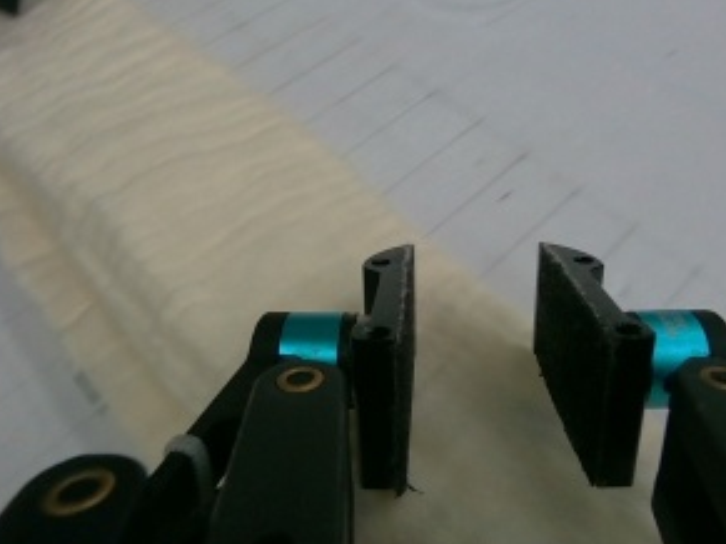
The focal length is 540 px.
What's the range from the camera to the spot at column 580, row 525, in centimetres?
10.8 cm
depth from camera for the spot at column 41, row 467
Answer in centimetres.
12.9 cm
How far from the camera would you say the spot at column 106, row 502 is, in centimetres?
5.3 cm
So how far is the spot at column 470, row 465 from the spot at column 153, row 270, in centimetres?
9.7 cm
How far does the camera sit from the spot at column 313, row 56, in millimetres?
193 mm
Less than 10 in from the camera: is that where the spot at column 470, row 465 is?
Yes
